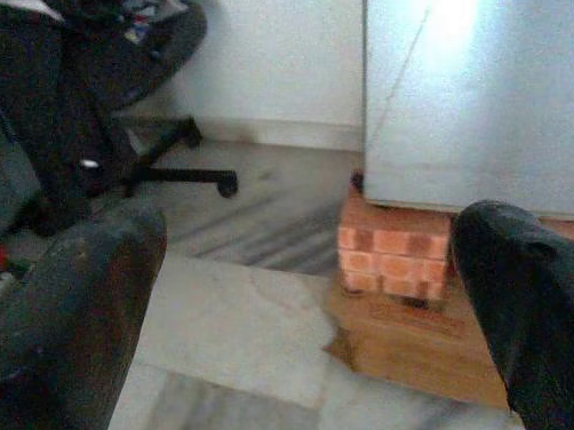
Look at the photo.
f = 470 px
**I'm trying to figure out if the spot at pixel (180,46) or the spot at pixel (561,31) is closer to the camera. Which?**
spot at pixel (561,31)

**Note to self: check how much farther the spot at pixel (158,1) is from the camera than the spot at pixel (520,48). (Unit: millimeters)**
354

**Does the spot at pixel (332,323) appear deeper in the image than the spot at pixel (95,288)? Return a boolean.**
true

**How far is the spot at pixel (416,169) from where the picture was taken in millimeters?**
837

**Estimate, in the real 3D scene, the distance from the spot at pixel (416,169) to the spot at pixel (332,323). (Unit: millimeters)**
349

